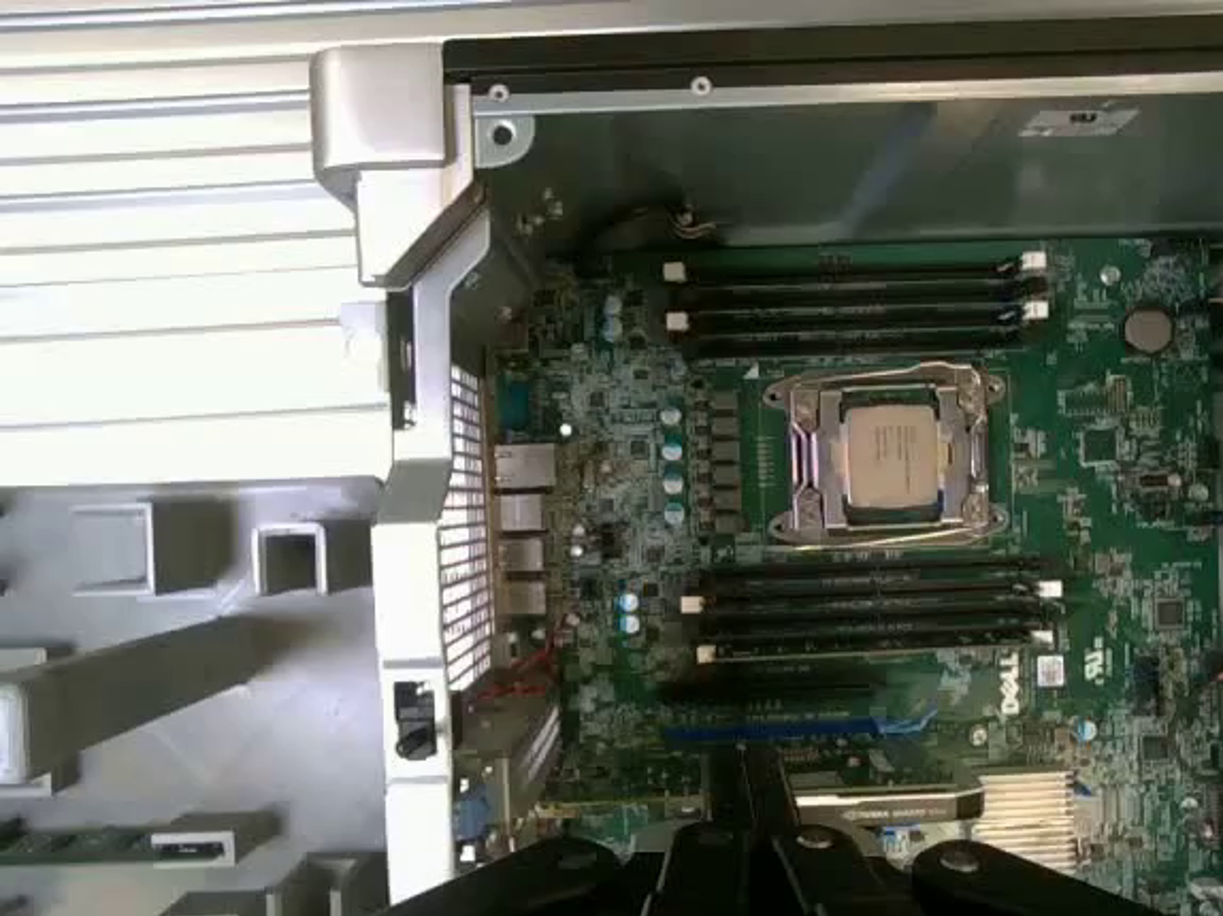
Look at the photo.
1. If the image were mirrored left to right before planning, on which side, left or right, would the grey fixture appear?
right
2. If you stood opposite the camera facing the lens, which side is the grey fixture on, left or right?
right
